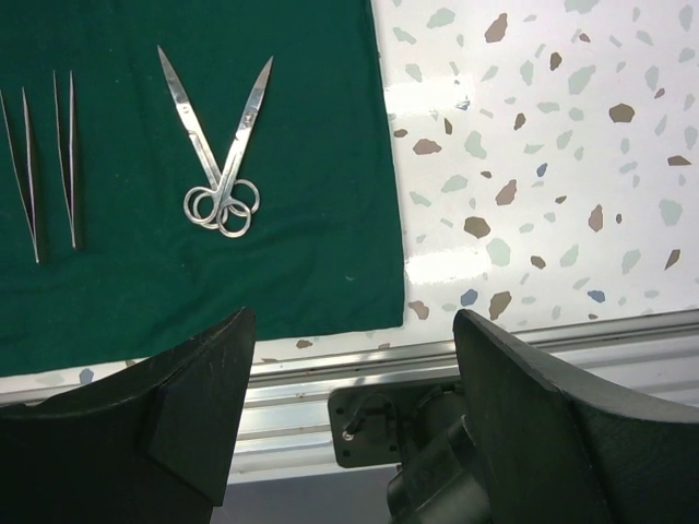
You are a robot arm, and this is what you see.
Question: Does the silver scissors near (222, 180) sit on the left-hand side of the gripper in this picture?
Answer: Yep

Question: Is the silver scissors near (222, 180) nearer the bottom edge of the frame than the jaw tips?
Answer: Nope

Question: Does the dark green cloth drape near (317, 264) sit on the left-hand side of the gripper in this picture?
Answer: Yep

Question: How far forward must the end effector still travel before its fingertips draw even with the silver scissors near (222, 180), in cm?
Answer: Approx. 18.0 cm

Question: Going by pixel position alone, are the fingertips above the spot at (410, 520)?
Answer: Yep

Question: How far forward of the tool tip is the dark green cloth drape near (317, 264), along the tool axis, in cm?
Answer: Approx. 13.9 cm

